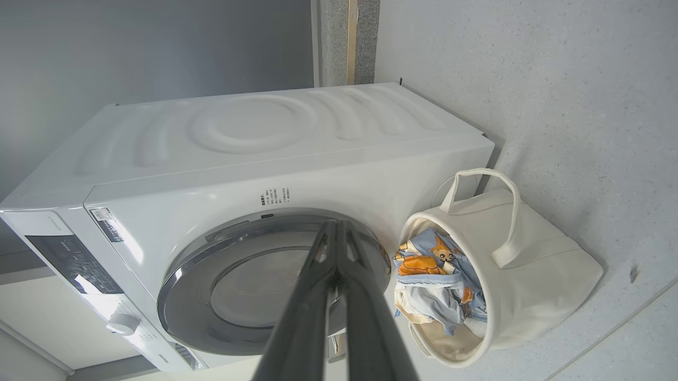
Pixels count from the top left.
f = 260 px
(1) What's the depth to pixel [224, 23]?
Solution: about 66 cm
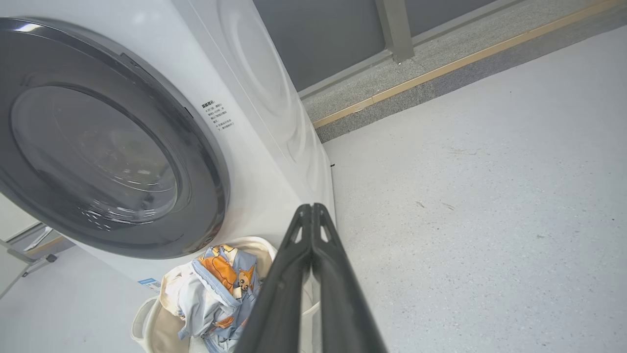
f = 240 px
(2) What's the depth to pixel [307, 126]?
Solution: about 76 cm
